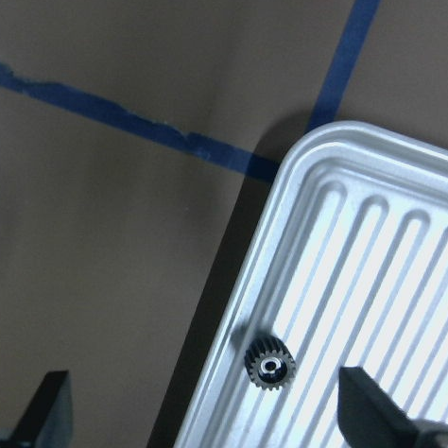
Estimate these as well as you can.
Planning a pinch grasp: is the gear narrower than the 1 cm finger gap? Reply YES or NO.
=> NO
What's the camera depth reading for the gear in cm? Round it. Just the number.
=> 20
